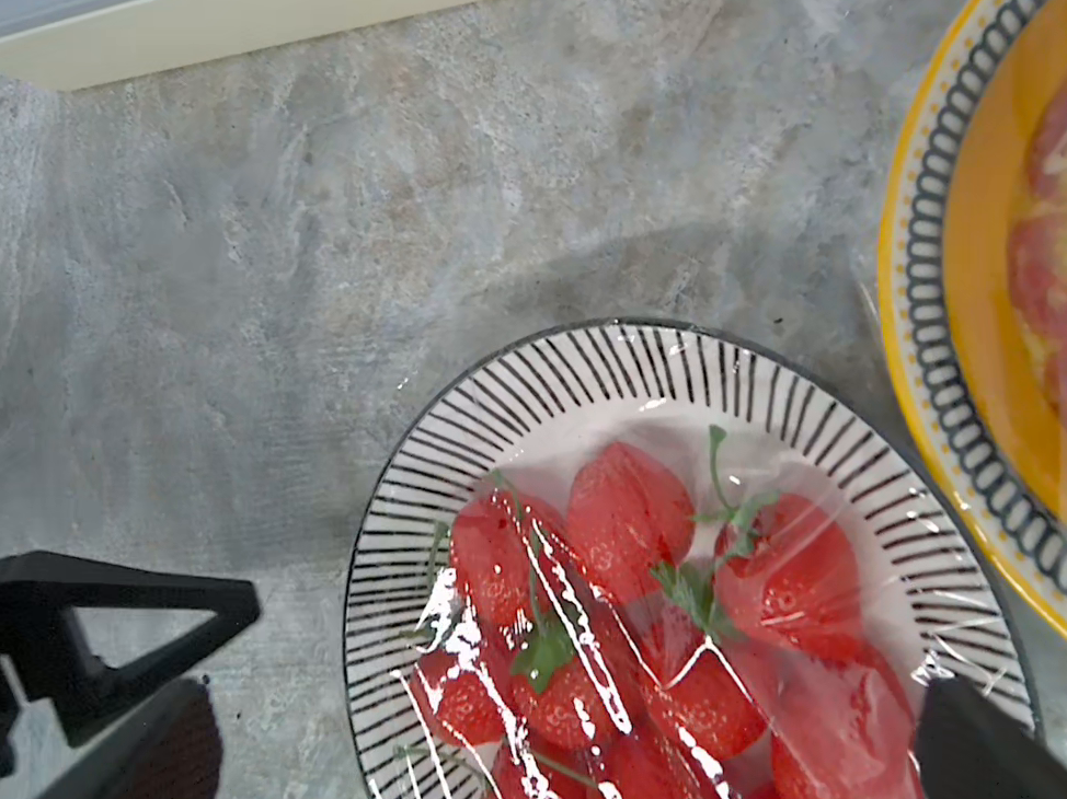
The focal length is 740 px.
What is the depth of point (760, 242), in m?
0.241
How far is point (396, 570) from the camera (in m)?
0.255
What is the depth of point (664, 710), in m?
0.205
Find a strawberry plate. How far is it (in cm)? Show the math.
Position in the image: (666, 592)
Edge pixels: (344, 637), (1014, 637)
Apparent size = 1014 − 344 = 670 px
Physical size ≈ 20.2 cm
Depth = focal length × physical size / apparent size = 740 × 20.2 / 670 = 22.3 cm
